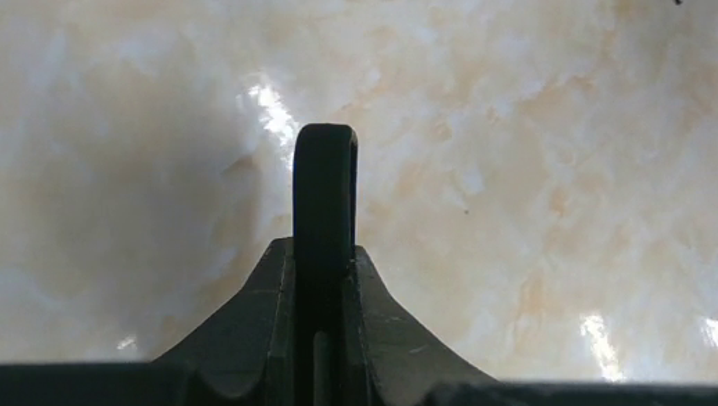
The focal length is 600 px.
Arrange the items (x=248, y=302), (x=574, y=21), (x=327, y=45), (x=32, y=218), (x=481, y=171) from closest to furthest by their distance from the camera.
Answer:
1. (x=248, y=302)
2. (x=32, y=218)
3. (x=327, y=45)
4. (x=481, y=171)
5. (x=574, y=21)

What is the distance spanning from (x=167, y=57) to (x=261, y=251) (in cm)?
7.8

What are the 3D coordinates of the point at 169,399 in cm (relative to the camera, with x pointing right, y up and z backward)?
(-1.3, -1.3, -3.9)

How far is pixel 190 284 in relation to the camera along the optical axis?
0.212 metres

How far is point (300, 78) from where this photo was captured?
22.8 cm

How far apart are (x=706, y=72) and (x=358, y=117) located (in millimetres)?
232

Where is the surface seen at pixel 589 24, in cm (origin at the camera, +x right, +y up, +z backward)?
(11.5, 9.0, -30.5)

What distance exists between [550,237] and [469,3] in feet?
0.389

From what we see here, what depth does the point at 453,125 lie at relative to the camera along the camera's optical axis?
266mm

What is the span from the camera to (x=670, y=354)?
13.78 inches

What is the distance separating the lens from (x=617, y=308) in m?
0.326

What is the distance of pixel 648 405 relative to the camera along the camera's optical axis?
0.113 feet

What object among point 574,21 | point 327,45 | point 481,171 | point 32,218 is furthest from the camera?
point 574,21

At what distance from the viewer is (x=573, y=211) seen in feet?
1.004

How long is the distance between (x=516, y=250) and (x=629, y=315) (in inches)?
3.56

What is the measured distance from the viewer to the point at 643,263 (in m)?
0.334

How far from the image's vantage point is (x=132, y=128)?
199 mm

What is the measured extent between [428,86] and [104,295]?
0.154 metres

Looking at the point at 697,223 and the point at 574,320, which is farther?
the point at 697,223

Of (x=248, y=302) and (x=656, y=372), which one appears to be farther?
(x=656, y=372)

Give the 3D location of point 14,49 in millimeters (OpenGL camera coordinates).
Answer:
(-109, 49, -179)

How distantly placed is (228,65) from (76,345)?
4.31 inches

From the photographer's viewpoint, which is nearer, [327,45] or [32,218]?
[32,218]
